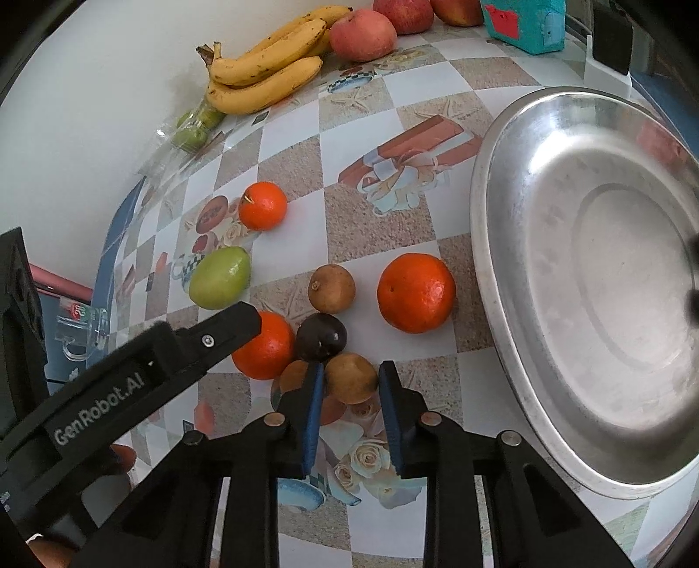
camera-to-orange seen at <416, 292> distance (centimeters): 11
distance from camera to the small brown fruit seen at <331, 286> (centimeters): 13
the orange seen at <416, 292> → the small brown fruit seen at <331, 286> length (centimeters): 5
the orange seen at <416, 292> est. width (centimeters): 3
